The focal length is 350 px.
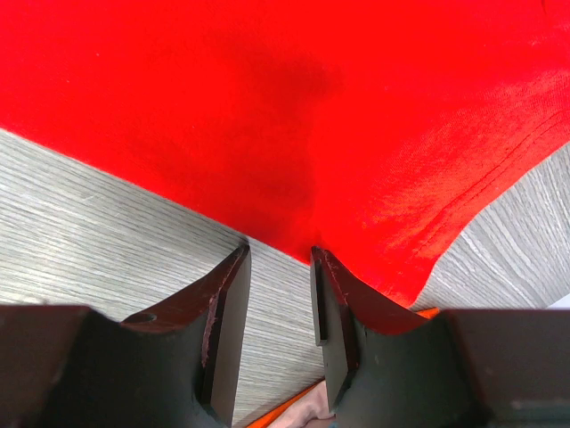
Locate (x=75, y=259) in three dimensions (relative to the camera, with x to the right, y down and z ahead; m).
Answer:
(-0.077, 0.017, 0.127)

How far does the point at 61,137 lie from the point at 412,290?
180mm

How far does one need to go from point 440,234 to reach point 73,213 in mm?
154

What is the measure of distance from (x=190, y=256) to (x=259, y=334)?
0.081m

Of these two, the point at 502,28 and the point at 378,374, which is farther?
the point at 502,28

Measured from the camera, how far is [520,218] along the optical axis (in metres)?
0.201

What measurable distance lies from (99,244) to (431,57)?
5.13 inches

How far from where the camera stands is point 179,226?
5.16 inches

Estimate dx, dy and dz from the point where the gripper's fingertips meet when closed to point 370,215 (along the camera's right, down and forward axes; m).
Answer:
(0.040, -0.017, 0.004)

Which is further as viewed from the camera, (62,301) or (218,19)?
(62,301)

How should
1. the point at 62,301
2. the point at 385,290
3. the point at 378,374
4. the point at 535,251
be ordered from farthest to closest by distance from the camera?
the point at 535,251 > the point at 385,290 > the point at 62,301 > the point at 378,374

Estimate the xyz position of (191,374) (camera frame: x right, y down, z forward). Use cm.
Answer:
(-1.7, 2.9, 6.3)

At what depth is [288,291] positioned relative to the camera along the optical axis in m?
0.179

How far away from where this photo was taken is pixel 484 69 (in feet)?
0.392

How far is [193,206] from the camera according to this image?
0.125 metres

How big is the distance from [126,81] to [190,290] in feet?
0.190

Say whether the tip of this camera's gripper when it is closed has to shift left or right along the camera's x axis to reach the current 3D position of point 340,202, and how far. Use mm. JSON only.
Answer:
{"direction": "right", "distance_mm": 25}

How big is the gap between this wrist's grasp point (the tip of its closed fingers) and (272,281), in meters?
0.026

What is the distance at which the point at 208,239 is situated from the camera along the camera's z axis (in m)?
0.140

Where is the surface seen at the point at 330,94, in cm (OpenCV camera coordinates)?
(1.4, -3.8, 11.1)

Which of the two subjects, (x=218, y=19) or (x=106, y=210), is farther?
(x=106, y=210)

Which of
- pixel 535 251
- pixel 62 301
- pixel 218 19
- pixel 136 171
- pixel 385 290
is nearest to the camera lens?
pixel 218 19

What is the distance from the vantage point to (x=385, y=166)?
5.42 inches

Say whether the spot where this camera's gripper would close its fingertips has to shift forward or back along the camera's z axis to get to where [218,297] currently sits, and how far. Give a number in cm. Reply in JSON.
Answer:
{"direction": "back", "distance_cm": 5.9}

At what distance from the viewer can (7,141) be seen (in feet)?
0.309

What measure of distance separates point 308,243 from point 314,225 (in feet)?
0.036

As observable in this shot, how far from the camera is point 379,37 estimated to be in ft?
0.334
